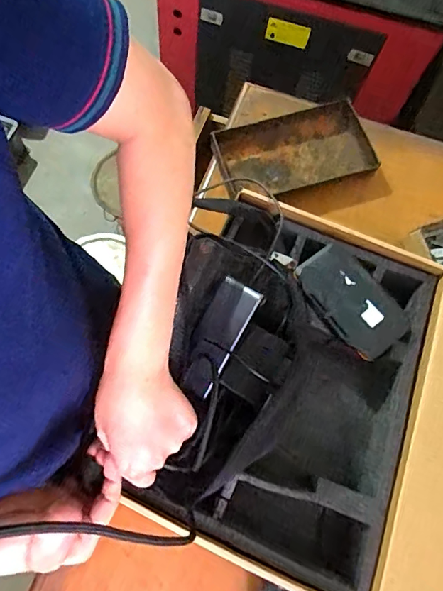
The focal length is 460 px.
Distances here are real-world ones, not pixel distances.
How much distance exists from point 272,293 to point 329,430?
16.4 centimetres

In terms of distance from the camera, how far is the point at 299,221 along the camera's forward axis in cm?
57.2

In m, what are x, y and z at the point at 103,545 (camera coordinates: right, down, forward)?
(-0.128, 0.261, 0.533)

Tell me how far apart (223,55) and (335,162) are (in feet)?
1.726

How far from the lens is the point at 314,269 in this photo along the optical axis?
0.539 metres

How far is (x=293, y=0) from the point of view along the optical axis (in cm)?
83.0

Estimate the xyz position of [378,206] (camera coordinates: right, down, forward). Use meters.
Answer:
(0.236, -0.139, 0.708)

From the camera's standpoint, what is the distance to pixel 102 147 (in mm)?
1374

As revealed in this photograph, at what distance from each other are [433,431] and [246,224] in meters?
0.301

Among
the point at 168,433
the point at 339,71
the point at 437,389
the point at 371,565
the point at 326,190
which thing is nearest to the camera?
the point at 168,433

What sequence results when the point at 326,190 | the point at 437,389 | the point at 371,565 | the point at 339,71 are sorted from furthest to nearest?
the point at 339,71
the point at 326,190
the point at 437,389
the point at 371,565

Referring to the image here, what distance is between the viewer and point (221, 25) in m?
0.935

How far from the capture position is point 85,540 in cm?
40.7

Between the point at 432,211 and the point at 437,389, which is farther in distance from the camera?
the point at 432,211

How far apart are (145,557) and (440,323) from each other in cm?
41.2

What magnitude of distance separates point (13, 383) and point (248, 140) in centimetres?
50.1

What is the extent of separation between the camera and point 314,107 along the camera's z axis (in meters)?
0.693

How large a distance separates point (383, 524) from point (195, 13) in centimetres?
97.0

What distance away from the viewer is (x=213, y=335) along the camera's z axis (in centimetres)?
49.8

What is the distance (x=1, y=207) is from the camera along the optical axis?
0.273 m

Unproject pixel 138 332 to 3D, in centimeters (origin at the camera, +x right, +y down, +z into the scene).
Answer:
(-6.8, 2.8, 38.4)

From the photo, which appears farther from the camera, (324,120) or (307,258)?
(324,120)
